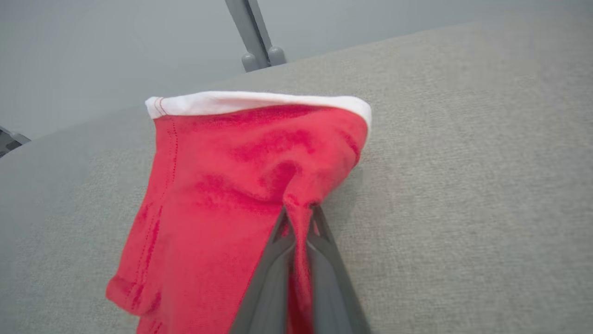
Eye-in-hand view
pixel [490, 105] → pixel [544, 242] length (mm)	111
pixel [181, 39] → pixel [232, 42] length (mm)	122
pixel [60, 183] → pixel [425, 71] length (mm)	438
